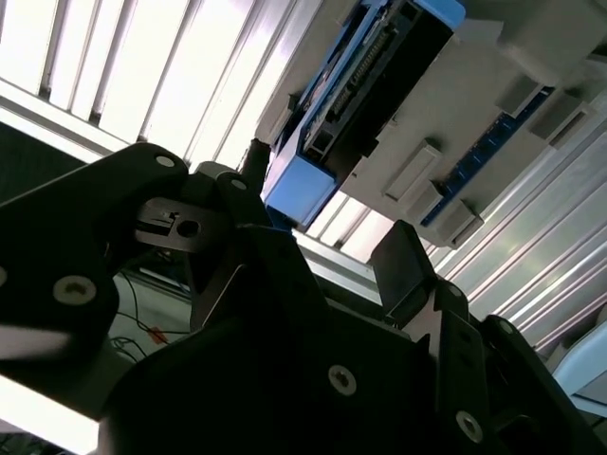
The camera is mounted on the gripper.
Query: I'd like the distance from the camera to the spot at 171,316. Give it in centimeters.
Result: In this image, the depth of the spot at 171,316 is roughly 137.0 centimeters.
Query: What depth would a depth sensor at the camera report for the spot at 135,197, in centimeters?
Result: Along the camera's viewing axis, the spot at 135,197 is 8.7 centimeters out.
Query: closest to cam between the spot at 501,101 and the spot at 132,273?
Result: Depth-wise, of the spot at 501,101 and the spot at 132,273, the nearer is the spot at 501,101.
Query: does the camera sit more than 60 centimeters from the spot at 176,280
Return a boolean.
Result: True
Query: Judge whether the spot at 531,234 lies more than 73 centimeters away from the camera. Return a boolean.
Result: False
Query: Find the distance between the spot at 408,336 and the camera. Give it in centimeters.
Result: The distance from the camera to the spot at 408,336 comes out to 9.2 centimeters.
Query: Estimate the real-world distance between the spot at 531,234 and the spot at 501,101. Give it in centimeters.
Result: As the crow flies, the spot at 531,234 to the spot at 501,101 is 14.1 centimeters.
